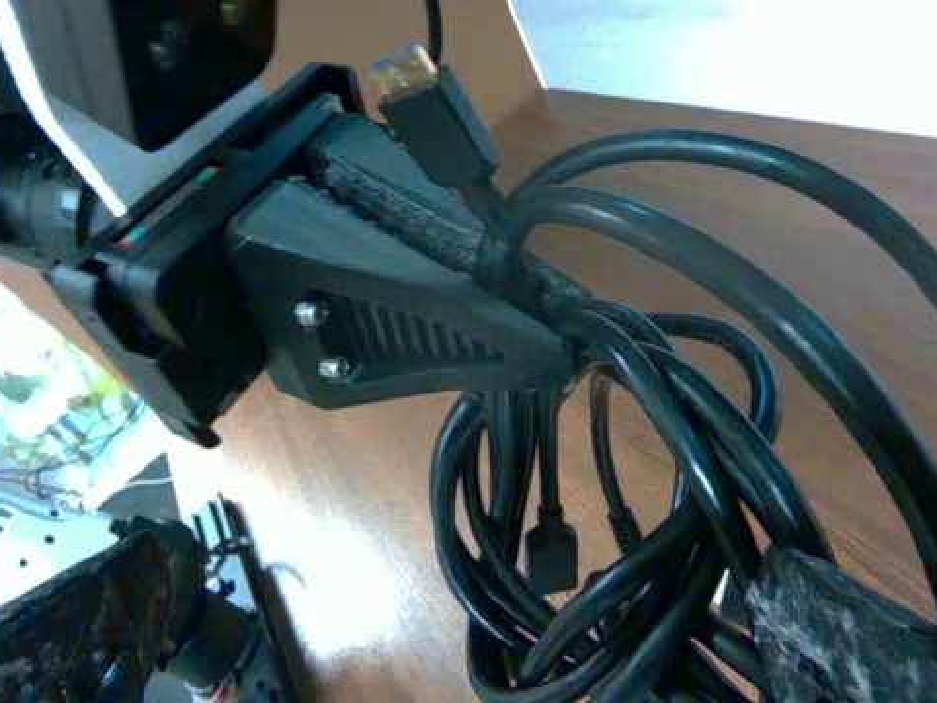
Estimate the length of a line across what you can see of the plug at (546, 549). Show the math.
True size ≈ 1.3 cm
Edges: (528, 549), (576, 549)
Size in pixels = 576 - 528 = 48 px
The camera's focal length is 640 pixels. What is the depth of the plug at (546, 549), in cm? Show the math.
Depth = focal length · true size / size in pixels = 640 · 1.3 / 48 = 17.3 cm
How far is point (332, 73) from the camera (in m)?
0.181
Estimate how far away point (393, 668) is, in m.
0.465
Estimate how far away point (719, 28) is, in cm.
71.1
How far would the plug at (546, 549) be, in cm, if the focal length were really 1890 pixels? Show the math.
Depth = focal length · true size / size in pixels = 1890 · 1.3 / 48 = 51.2 cm
